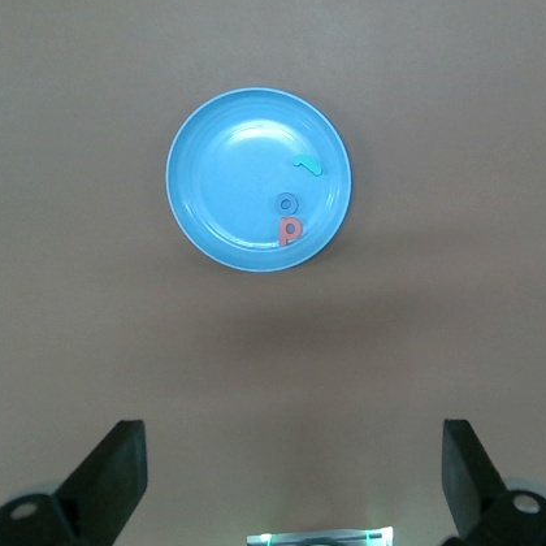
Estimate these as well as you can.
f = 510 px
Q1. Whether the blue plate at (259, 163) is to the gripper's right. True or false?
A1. False

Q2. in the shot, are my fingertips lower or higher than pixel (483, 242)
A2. Lower

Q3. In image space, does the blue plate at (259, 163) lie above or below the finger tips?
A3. Above

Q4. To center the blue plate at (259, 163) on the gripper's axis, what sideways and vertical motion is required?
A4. Left: 2.6 in; up: 4.4 in

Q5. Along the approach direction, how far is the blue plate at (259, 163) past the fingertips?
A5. 15.8 in

